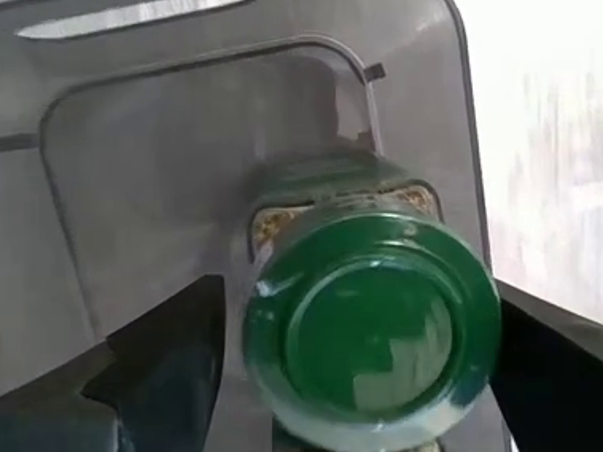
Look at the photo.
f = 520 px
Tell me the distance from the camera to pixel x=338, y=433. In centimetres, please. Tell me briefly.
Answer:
The depth of pixel x=338, y=433 is 8.8 cm.
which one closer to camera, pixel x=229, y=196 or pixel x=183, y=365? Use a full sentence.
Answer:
When pixel x=229, y=196 and pixel x=183, y=365 are compared by distance to the camera, the closer is pixel x=183, y=365.
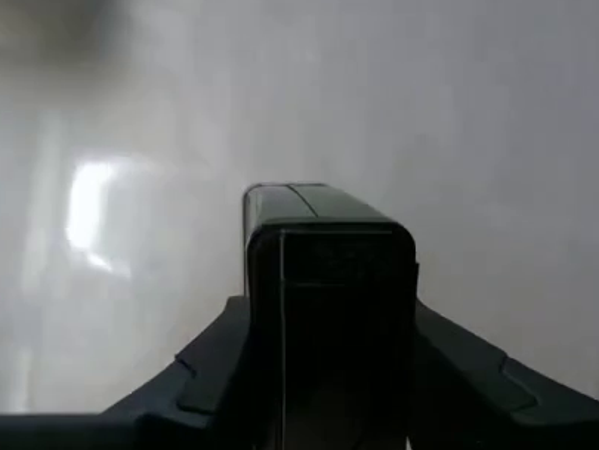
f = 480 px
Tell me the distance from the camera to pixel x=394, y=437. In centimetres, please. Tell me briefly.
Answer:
The depth of pixel x=394, y=437 is 9.1 cm.
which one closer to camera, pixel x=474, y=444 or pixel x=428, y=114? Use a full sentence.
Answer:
When pixel x=474, y=444 and pixel x=428, y=114 are compared by distance to the camera, the closer is pixel x=474, y=444.
